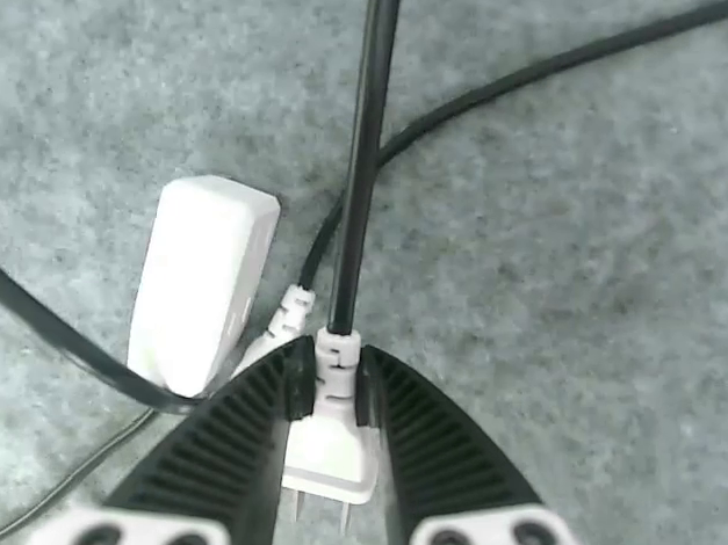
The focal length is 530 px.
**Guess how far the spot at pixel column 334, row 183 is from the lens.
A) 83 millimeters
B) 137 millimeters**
B)

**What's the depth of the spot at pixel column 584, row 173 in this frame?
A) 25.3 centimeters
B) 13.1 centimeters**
B)

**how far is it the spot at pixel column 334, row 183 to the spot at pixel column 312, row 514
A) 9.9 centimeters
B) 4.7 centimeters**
A)

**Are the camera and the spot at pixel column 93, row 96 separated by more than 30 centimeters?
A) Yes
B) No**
B)

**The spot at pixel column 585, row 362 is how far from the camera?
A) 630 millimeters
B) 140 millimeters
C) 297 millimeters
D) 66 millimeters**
B)

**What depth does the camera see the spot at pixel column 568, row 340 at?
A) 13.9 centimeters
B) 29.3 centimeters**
A)

